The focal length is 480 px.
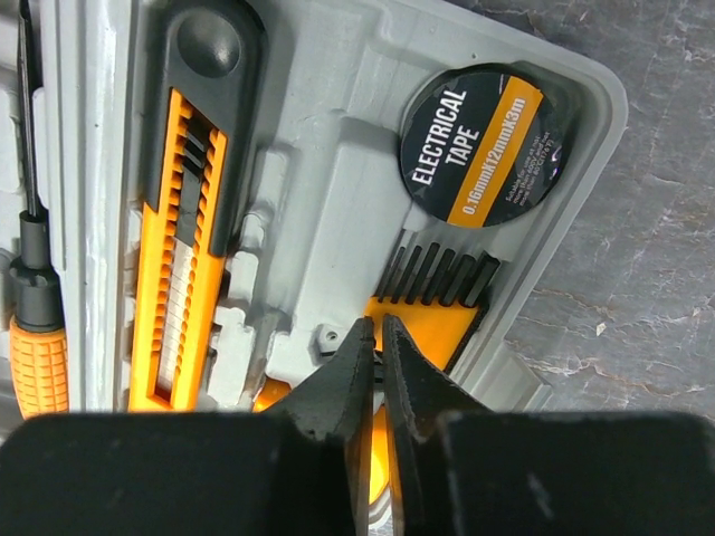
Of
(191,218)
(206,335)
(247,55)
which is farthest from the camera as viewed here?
(206,335)

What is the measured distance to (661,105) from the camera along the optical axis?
0.428 ft

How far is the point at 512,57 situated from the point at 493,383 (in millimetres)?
96

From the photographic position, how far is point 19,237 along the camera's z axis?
0.159 m

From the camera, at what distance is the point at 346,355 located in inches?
4.20

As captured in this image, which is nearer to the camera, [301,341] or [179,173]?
[179,173]

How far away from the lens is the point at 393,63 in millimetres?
125

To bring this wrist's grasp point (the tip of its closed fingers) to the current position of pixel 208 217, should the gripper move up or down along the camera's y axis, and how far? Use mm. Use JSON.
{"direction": "up", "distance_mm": 32}

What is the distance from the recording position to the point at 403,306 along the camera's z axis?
6.06 inches

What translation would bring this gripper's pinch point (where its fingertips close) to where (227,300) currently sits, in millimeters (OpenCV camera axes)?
(-49, -7, 10)

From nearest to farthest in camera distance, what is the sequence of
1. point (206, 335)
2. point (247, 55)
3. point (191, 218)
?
1. point (247, 55)
2. point (191, 218)
3. point (206, 335)

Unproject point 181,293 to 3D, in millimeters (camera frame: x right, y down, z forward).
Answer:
(-55, 8, 154)

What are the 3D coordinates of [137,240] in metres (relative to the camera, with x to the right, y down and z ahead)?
(-0.064, -0.008, 0.145)

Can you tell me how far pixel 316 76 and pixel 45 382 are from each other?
0.470ft

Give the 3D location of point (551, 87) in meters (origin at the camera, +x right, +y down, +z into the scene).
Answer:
(0.047, -0.044, 0.115)

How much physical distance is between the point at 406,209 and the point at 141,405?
0.120m

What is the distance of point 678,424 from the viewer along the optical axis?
32mm

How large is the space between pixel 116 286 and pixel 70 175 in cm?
3.6

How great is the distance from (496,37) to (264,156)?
7.0 cm

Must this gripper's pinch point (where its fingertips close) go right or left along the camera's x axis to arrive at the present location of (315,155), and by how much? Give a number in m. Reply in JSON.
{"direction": "left", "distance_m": 0.019}

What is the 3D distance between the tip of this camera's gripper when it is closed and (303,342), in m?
0.031

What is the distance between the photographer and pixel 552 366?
184 mm

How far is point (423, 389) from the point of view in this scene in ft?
0.286

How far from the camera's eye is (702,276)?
6.19 inches

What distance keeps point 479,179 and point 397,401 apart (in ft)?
0.227

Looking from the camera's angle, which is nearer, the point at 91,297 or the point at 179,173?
the point at 179,173

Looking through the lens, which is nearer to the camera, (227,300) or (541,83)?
(541,83)
